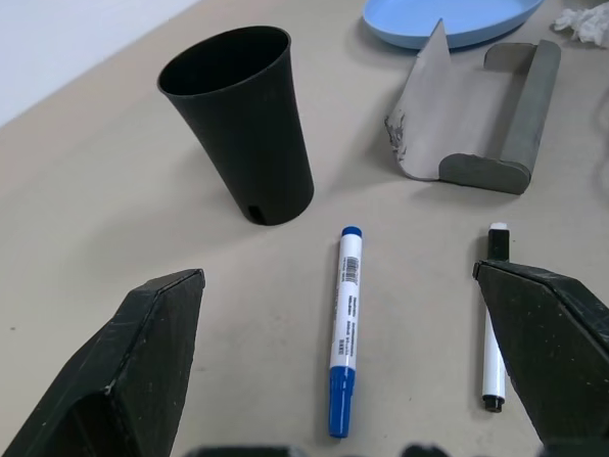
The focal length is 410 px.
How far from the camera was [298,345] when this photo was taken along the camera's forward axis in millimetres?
220

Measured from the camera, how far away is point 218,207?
1.003 feet

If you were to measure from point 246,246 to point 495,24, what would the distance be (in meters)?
0.292

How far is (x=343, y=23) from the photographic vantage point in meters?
0.467

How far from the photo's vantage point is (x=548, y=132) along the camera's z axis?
0.920 feet

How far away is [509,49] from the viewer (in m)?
0.326

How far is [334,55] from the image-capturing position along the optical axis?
42.2 centimetres

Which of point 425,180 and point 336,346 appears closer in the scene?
point 336,346

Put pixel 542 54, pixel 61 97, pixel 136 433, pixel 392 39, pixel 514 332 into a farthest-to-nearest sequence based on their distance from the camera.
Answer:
pixel 61 97, pixel 392 39, pixel 542 54, pixel 514 332, pixel 136 433

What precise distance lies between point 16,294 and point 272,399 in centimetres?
21.8

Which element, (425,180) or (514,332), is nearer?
(514,332)

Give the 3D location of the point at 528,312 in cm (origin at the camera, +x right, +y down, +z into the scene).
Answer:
(4.6, 1.7, 8.2)

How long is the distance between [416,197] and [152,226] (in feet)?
0.637

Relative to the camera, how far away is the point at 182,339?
0.085m

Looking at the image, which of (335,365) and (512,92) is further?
(512,92)

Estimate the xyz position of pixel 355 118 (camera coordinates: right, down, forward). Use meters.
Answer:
(0.043, -0.093, 0.343)

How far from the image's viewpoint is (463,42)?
1.193 ft

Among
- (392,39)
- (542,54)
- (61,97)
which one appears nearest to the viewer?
(542,54)

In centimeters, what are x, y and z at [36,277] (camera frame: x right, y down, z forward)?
(-20.3, 3.7, 30.0)

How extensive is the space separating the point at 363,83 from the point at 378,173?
4.97 inches

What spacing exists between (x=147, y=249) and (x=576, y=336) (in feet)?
0.901

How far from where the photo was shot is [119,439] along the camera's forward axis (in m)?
0.060
